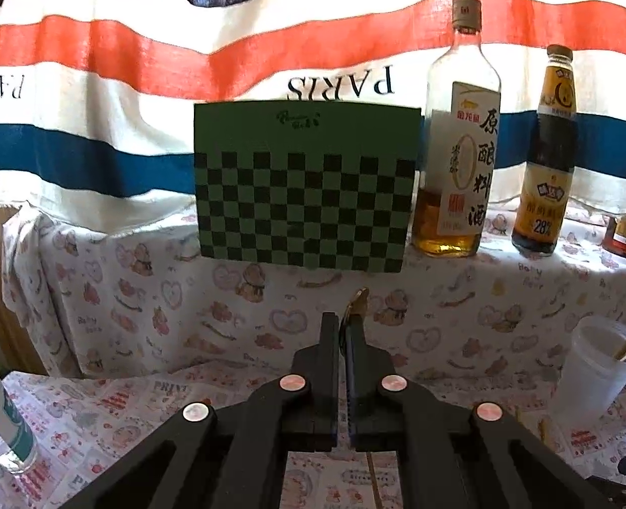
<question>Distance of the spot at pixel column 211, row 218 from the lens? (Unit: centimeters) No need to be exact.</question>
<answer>25</answer>
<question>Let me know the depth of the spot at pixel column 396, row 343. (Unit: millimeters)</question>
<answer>292</answer>
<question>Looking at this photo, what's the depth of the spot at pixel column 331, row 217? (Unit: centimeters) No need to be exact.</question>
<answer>24</answer>
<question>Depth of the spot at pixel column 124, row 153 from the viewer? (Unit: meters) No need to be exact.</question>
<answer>0.27</answer>
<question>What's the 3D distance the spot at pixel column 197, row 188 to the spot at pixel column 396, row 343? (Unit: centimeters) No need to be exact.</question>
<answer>23</answer>
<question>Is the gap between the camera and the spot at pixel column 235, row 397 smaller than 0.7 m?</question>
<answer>yes</answer>
